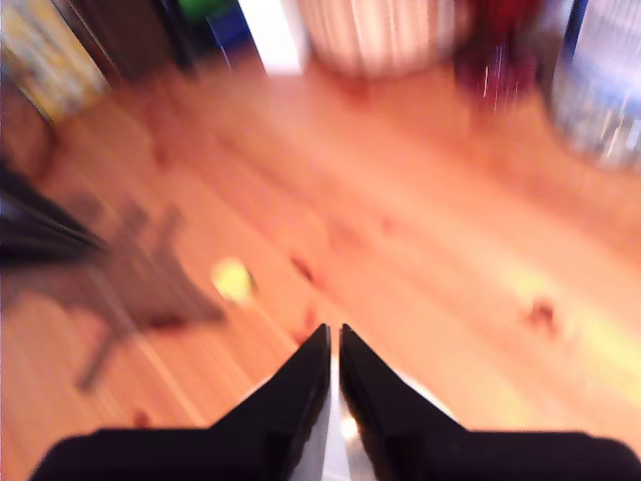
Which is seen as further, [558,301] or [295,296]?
[295,296]

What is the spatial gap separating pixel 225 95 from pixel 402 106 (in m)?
0.240

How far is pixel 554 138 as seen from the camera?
0.468 meters

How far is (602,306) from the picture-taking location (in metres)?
0.369

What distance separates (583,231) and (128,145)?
1.747ft

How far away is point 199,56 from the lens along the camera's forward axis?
0.626 m

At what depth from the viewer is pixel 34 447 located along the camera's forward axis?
392mm

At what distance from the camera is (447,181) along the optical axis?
0.465m

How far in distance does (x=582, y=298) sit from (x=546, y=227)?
0.072 metres

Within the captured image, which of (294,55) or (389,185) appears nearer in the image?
(389,185)

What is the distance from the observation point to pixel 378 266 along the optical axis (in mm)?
428

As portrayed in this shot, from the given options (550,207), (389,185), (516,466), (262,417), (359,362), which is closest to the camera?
(516,466)

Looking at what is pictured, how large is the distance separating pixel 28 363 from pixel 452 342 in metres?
0.397

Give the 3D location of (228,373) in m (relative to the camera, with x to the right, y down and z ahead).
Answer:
(-0.085, 0.116, 0.397)

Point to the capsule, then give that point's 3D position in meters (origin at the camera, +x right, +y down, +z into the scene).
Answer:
[231, 279], at (-0.089, 0.037, 0.429)

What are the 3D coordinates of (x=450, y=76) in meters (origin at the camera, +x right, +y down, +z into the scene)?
(0.148, -0.196, 0.546)

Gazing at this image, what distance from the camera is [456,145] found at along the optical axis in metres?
0.488

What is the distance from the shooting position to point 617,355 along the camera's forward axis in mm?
347
